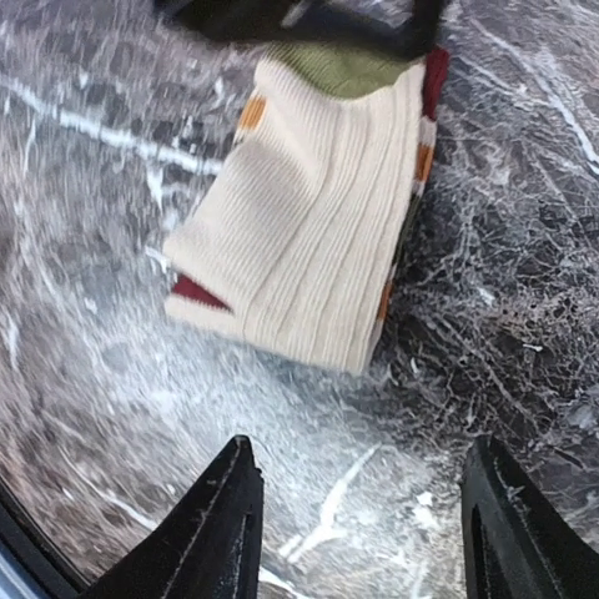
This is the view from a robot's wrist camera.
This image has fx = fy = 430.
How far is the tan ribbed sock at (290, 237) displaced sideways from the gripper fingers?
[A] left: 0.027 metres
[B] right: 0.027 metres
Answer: [A] left: 0.027 metres
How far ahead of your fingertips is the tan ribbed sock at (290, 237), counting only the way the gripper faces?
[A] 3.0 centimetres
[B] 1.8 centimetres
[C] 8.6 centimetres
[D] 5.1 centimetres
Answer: [C] 8.6 centimetres
